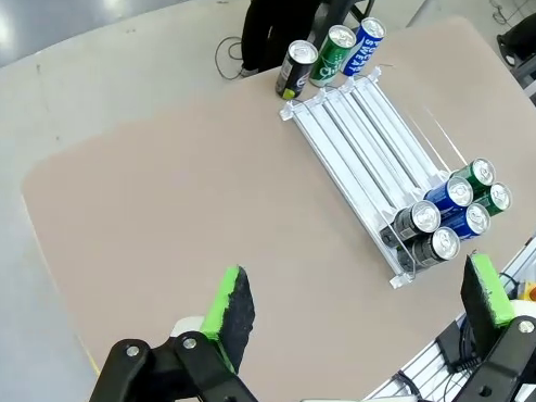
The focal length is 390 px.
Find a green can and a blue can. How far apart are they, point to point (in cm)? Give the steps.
Green can: at (495, 199), depth ≈ 63.1 cm
Blue can: at (454, 196), depth ≈ 60.1 cm
Offset across the image ≈ 8.8 cm
Depth offset = 63.1 - 60.1 = 3.0 cm
Straight-line distance = sqrt(offset across the image^2 + depth offset^2) = sqrt(8.8^2 + 3.0^2) = 9.3 cm
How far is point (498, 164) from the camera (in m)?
0.874
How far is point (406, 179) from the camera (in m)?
0.752
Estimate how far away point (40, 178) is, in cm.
52.1
